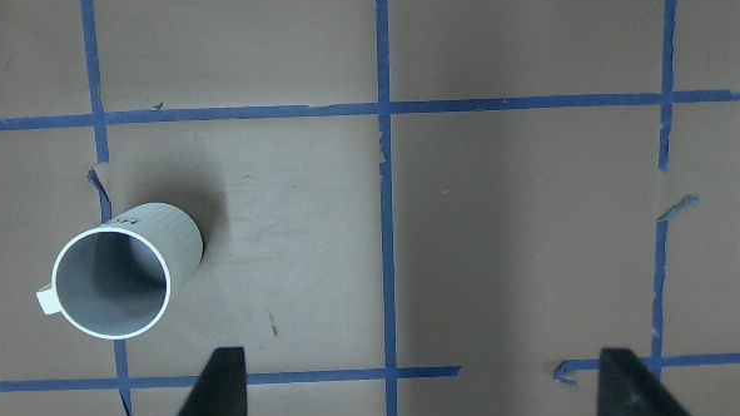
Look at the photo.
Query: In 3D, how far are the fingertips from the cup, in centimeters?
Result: The distance from the fingertips to the cup is 39.3 centimeters.
